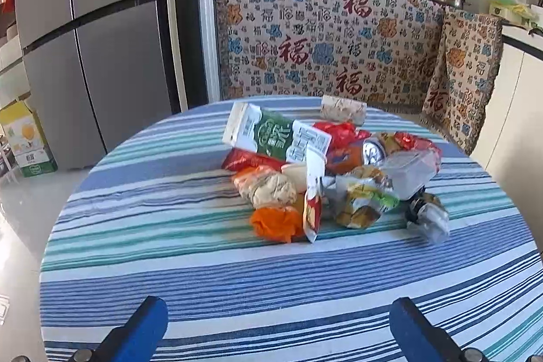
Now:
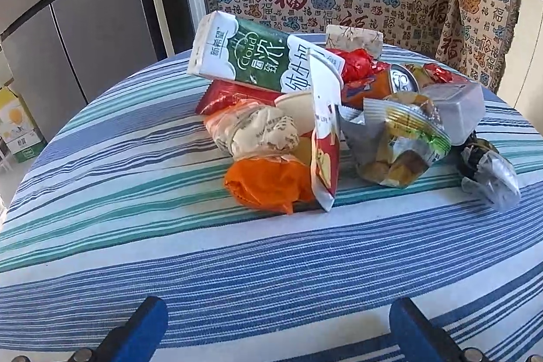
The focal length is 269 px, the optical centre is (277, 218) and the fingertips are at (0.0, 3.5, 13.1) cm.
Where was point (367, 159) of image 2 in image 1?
[339, 210]
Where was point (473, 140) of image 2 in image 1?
[420, 195]
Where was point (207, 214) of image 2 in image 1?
[236, 240]
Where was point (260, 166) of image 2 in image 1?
[272, 213]
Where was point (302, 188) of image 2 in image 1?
[297, 227]
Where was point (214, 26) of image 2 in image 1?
[246, 115]
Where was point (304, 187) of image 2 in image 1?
[298, 227]
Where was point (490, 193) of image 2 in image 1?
[427, 232]
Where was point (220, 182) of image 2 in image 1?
[244, 220]
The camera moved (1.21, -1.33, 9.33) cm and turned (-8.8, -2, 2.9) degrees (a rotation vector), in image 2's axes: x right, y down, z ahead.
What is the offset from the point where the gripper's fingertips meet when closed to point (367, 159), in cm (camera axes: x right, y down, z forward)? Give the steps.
In image 1: (339, 210)
Lens distortion: too large to triangulate
Depth ~ 14.5 cm
Right of the camera ~ 5.1 cm
Down from the camera ~ -3.4 cm
Offset = (right, down, depth) - fingertips = (5.1, -3.4, 14.5) - (0.0, 3.5, 13.1) = (5.1, -6.9, 1.4) cm
Would the fingertips close on that exact spot? no
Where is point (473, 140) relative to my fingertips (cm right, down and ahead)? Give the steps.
In image 1: (420, 195)
Lens distortion: too large to triangulate
Depth ~ 16.8 cm
Right of the camera ~ 15.8 cm
Down from the camera ~ -6.3 cm
Offset = (right, down, depth) - fingertips = (15.8, -6.3, 16.8) - (0.0, 3.5, 13.1) = (15.8, -9.8, 3.7) cm
Would the fingertips close on that exact spot? no
